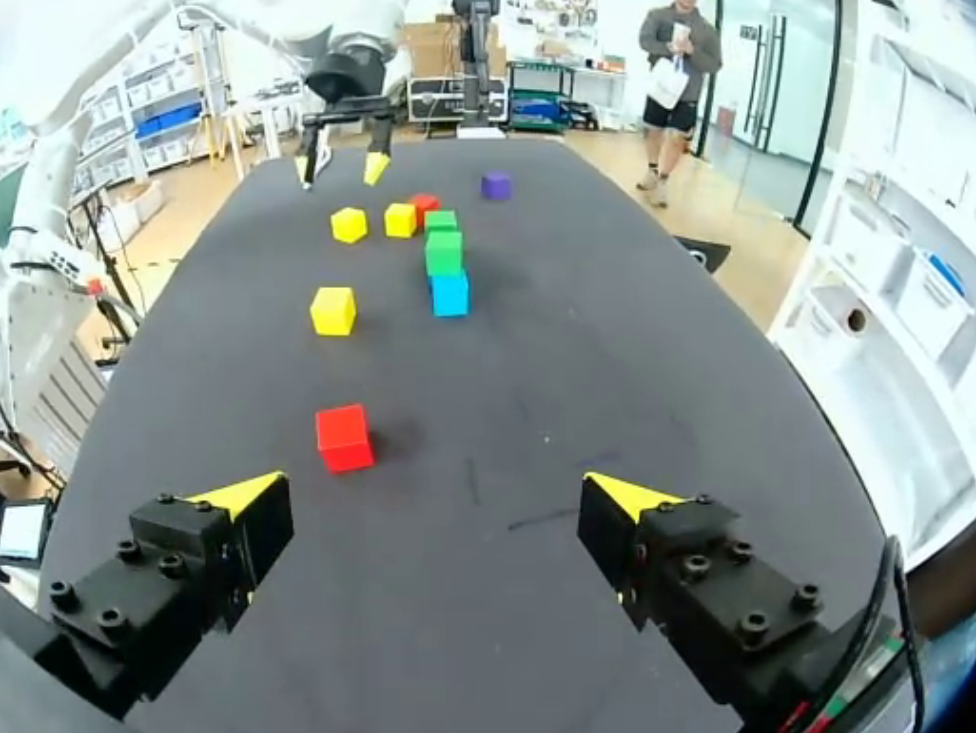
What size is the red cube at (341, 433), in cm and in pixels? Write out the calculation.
Physical size ≈ 4.2 cm
Edge pixels: (336, 407), (350, 471)
Apparent size = √((350 - 336)² + (471 - 407)²) = 66 px
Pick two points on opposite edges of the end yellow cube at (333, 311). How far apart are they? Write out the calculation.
Physical size ≈ 4.1 cm
Edge pixels: (333, 288), (333, 336)
Apparent size = 336 - 288 = 48 px
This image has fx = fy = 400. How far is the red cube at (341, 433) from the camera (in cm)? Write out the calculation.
Distance = focal length · physical size / apparent size = 400 · 4.2 / 66 = 25.5 cm
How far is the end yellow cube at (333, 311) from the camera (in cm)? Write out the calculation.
Distance = focal length · physical size / apparent size = 400 · 4.1 / 48 = 34.2 cm
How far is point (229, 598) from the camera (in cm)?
6.0
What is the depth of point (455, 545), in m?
0.210
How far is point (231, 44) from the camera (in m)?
2.941
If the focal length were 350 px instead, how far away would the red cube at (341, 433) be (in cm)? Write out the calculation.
Distance = focal length · physical size / apparent size = 350 · 4.2 / 66 = 22.3 cm
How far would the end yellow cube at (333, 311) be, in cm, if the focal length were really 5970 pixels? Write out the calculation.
Distance = focal length · physical size / apparent size = 5970 · 4.1 / 48 = 509.9 cm
